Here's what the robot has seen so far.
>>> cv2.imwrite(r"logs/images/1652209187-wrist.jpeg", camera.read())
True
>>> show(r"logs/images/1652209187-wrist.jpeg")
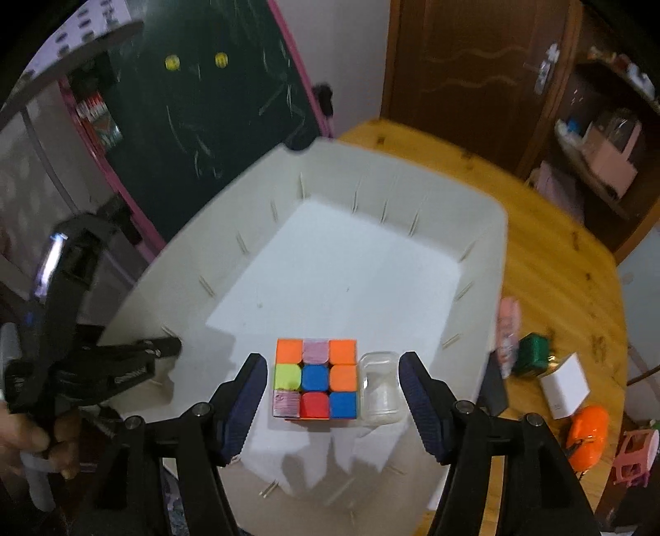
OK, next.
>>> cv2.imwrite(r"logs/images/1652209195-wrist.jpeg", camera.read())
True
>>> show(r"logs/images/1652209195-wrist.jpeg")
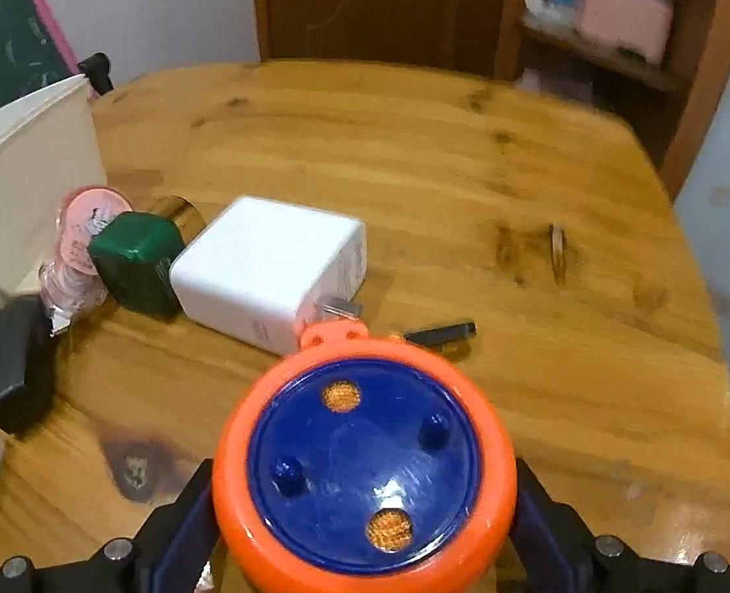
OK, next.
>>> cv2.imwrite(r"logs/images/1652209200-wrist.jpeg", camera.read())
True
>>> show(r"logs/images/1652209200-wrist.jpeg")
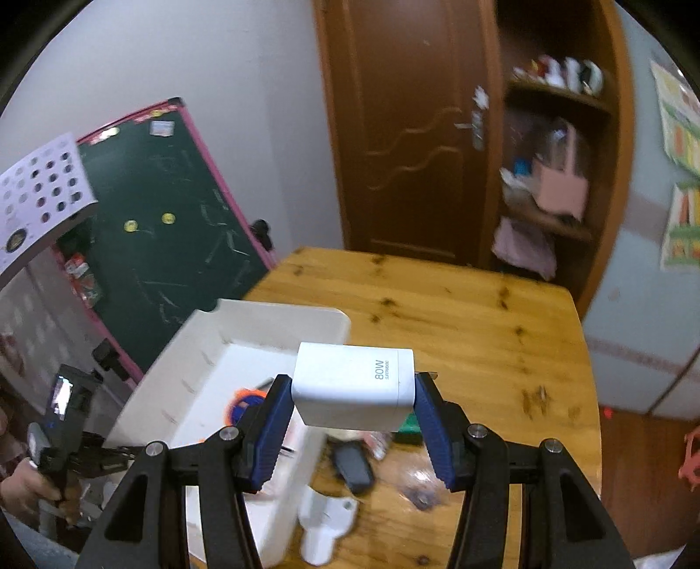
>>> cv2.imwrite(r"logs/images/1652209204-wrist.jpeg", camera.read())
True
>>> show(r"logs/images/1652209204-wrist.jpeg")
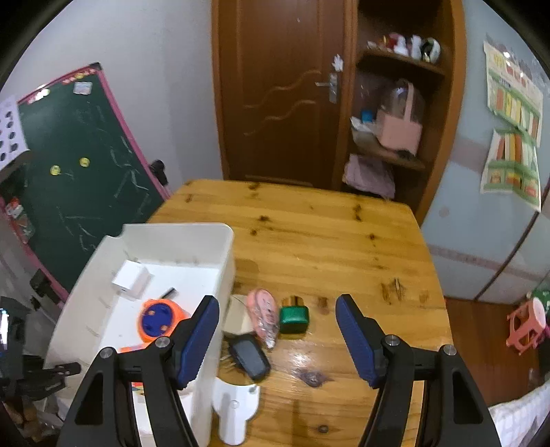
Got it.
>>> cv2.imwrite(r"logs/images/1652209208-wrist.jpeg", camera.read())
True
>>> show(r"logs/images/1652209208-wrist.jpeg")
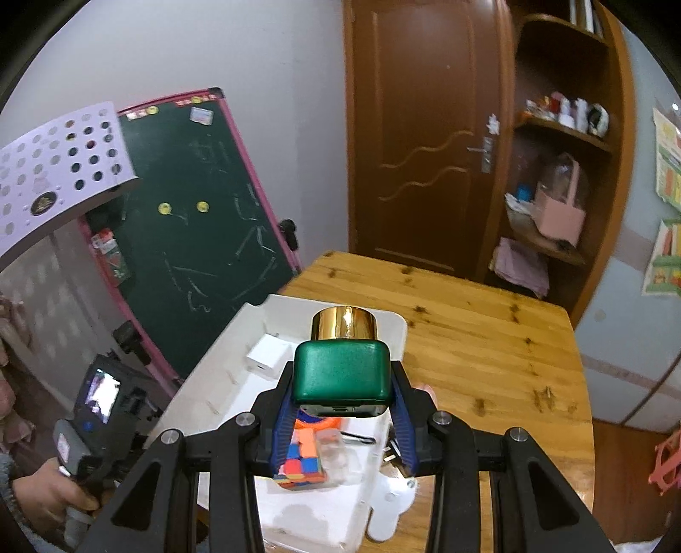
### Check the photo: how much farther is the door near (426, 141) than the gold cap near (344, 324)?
Something like 41.2 inches.

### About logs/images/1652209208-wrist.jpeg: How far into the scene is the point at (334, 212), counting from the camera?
About 58.6 inches from the camera.

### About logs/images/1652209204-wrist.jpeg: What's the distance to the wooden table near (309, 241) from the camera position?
That's 16.0 inches.

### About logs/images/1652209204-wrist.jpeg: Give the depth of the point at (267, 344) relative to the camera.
It's 9.7 inches away.

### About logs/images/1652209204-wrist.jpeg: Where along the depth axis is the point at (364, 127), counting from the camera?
Depth: 36.5 inches.

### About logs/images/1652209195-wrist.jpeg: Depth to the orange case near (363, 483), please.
Estimated at 3.3 inches.

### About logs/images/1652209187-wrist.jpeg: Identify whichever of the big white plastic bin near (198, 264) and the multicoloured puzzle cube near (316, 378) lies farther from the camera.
The big white plastic bin, I'd say.

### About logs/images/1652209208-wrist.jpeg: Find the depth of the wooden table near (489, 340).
About 16.9 inches from the camera.

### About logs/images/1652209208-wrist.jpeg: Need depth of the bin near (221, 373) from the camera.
It's roughly 13.2 inches from the lens.

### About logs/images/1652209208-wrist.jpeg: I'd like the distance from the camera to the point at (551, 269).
It's roughly 36.4 inches from the lens.

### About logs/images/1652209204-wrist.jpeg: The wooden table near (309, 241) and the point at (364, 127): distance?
I get 34.9 inches.

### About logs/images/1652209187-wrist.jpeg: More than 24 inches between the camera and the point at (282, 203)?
No.

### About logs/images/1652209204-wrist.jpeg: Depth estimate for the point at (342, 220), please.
Depth: 17.8 inches.

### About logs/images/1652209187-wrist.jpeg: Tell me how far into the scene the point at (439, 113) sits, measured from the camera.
40.7 inches or so.

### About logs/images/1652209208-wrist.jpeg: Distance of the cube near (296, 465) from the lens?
It's roughly 9.0 inches from the lens.

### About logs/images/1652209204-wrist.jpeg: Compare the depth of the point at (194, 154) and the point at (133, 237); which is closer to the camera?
Should be the point at (133, 237).

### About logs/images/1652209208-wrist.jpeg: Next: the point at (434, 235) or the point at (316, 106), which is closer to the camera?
the point at (316, 106)

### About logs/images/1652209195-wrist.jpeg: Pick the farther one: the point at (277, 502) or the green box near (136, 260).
The green box near (136, 260) lies farther out.

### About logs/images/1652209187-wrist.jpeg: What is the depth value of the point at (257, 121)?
About 16.9 inches.

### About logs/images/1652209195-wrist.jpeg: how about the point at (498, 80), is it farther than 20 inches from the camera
Yes.

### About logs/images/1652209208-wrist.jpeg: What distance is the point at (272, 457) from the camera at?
Its depth is about 2.5 inches.

